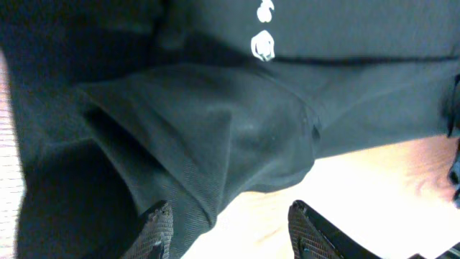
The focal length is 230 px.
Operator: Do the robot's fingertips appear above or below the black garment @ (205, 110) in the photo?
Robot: below
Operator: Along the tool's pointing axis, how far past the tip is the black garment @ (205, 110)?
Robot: ~71 mm
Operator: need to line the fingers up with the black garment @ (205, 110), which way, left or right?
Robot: left
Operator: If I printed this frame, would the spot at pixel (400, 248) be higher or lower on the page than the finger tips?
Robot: lower
